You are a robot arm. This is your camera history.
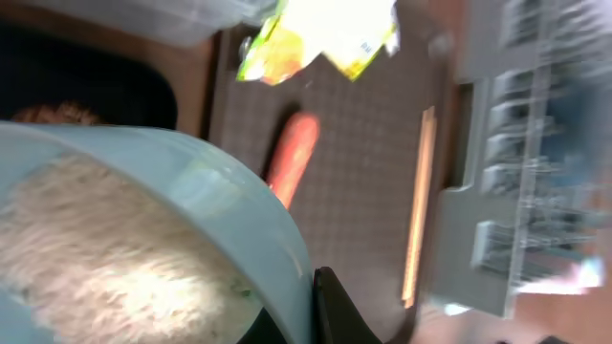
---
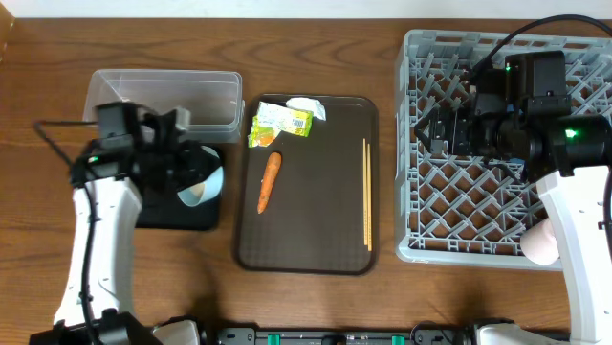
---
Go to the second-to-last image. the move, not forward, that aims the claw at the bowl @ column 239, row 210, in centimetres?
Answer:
Left 1.6 centimetres and up 2.9 centimetres
